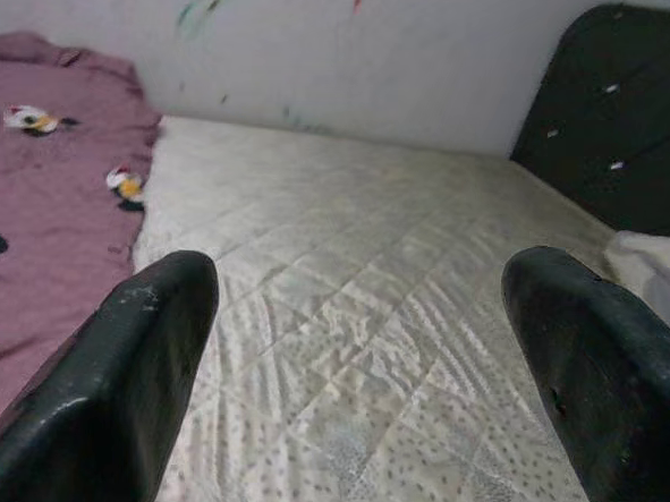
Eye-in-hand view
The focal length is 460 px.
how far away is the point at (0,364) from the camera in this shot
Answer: It's roughly 477mm from the lens.
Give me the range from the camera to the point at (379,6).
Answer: The point at (379,6) sits about 1299mm away.
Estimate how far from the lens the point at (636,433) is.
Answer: That's 62mm.
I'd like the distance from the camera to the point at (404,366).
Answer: I'd say 646mm.
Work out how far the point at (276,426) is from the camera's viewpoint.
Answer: 517mm, roughly.
